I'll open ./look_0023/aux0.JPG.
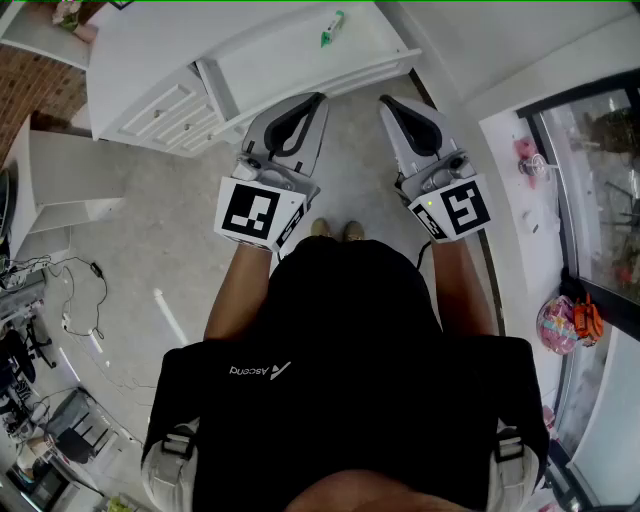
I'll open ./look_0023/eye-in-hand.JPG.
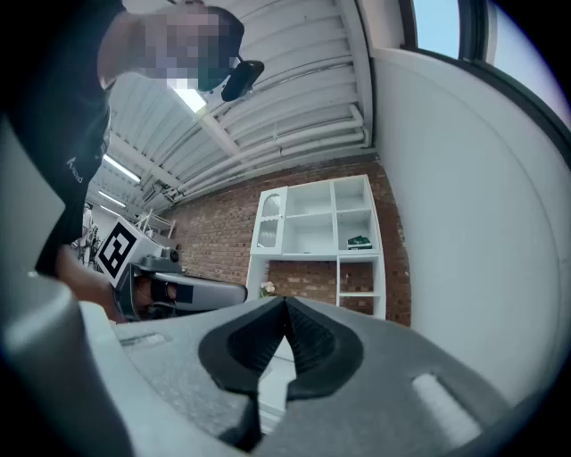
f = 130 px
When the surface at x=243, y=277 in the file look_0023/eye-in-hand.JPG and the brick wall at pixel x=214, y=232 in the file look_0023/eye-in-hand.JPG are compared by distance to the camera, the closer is the surface at x=243, y=277 in the file look_0023/eye-in-hand.JPG.
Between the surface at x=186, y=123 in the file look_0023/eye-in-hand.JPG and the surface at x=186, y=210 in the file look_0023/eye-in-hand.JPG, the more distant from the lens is the surface at x=186, y=210 in the file look_0023/eye-in-hand.JPG.
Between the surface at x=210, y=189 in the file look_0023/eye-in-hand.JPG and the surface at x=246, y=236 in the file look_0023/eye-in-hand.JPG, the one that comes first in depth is the surface at x=246, y=236 in the file look_0023/eye-in-hand.JPG.
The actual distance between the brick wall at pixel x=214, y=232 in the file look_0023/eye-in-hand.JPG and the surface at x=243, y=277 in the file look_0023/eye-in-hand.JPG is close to 0.95 m.
